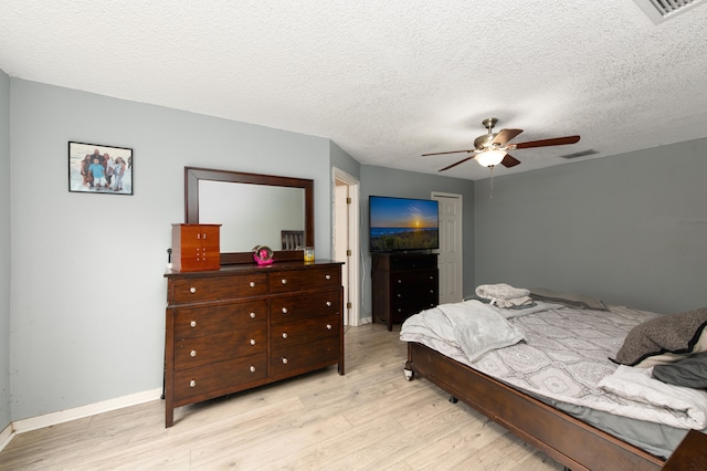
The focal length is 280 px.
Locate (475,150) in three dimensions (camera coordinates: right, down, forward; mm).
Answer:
(1090, -755, 2506)

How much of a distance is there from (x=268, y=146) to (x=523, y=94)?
219 cm

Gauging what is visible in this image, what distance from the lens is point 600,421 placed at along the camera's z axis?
137cm

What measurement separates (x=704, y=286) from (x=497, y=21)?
385cm

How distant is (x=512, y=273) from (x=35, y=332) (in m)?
5.68

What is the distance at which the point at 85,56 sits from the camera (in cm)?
166

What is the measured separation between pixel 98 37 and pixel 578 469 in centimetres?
333

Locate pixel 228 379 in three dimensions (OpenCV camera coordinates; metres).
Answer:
(-0.93, 1.07, 2.08)

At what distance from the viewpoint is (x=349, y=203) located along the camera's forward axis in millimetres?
3996

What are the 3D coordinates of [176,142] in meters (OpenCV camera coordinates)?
(-1.48, -0.78, 2.35)

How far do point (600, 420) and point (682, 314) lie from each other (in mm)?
819

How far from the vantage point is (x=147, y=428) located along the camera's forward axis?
191cm

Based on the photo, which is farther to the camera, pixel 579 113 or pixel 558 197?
pixel 558 197

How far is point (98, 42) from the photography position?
153cm

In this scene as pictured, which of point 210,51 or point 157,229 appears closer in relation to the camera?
point 210,51

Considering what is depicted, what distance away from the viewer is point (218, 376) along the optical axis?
6.73ft

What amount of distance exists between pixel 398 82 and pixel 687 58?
66.3 inches

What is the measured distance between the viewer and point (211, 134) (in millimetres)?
2475

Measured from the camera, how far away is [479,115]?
2.47m

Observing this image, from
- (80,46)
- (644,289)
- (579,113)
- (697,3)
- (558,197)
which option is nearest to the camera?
(697,3)

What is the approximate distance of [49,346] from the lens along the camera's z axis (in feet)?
6.39

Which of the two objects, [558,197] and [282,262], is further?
[558,197]

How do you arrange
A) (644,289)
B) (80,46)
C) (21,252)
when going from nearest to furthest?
1. (80,46)
2. (21,252)
3. (644,289)
